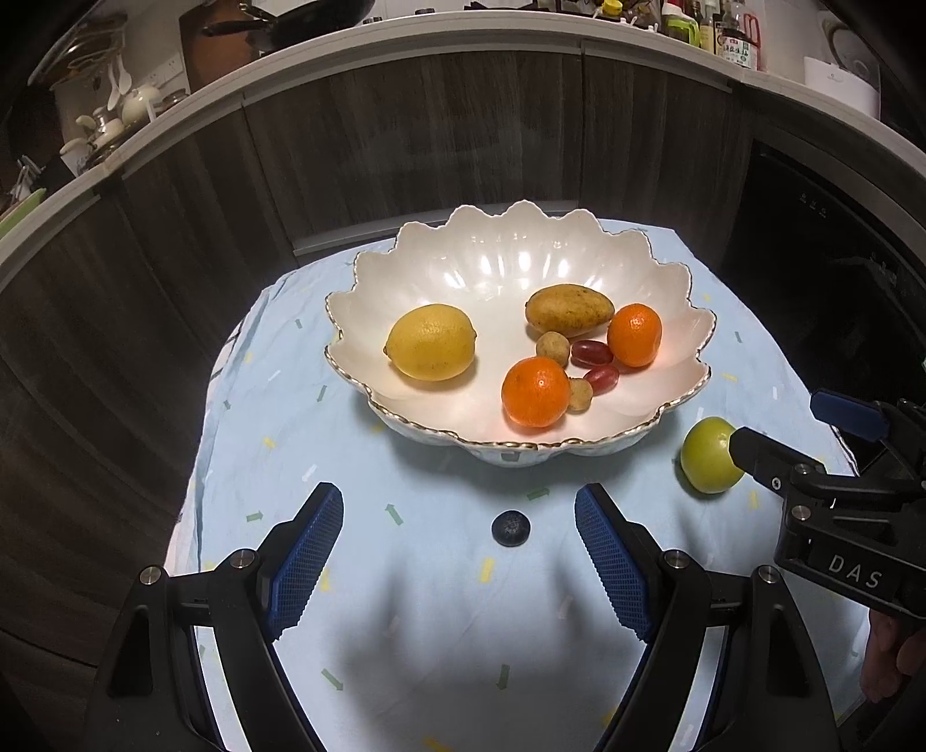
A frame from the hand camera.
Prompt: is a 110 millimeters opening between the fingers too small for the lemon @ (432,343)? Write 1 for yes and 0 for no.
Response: 0

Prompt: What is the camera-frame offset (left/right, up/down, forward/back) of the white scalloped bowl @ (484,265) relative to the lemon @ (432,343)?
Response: Right by 41 millimeters, then up by 92 millimeters, then forward by 101 millimeters.

